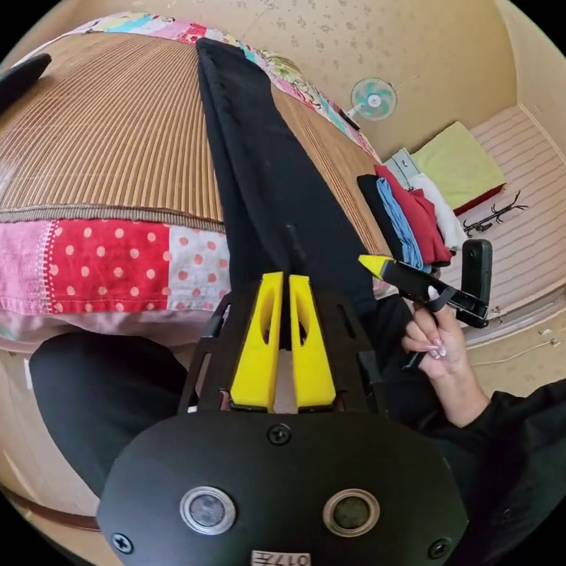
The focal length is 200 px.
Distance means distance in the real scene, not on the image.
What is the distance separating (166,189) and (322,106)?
53.88 inches

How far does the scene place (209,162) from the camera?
245mm

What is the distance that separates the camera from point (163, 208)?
0.173 metres

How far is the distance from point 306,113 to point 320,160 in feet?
1.341

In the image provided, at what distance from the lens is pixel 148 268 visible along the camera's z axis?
0.534 ft

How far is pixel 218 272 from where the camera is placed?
0.211 metres

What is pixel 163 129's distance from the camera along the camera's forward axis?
0.677 feet

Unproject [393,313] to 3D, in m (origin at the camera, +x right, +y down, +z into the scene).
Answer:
(0.325, 0.089, 0.532)

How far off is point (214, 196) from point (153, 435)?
9.69 inches

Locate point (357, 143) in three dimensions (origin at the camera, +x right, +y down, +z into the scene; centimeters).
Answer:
(47.9, -89.9, 105.4)

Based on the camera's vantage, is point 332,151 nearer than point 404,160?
Yes

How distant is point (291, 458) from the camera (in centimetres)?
4.1

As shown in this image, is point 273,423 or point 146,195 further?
point 146,195

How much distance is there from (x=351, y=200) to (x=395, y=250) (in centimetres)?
22.7

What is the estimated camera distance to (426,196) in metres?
0.681

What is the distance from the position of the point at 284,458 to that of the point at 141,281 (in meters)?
0.185

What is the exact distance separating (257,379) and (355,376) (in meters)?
0.036

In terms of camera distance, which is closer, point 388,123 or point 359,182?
point 359,182

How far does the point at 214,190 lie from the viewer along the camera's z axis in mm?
232

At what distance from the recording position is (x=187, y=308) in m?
0.202

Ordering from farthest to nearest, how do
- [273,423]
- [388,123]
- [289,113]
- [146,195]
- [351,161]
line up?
[388,123]
[351,161]
[289,113]
[146,195]
[273,423]

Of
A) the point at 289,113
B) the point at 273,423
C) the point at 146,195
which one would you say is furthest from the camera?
the point at 289,113

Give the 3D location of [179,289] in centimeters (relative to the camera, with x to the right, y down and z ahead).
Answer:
(-10.5, 0.6, 18.7)
